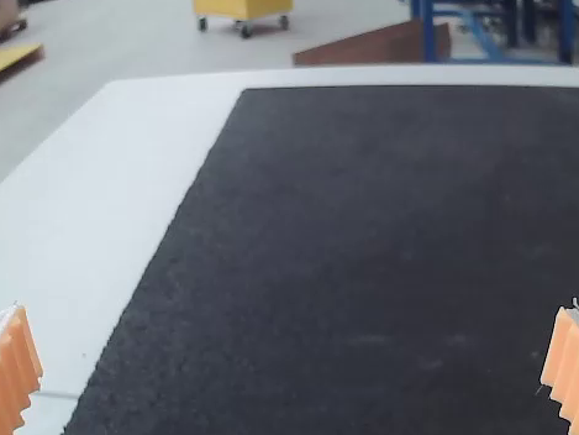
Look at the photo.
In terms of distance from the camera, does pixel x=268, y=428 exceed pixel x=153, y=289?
no

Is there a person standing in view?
No, nobody can be seen in the picture.

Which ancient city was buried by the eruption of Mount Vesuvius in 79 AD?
Pompeii

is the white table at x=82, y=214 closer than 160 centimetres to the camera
yes

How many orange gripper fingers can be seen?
Two orange gripper fingers can be seen.

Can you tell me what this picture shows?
A dark mat lies on a white tabletop between two orange ridged gripper fingers, with a workshop-like floor and some equipment blurred in the background.

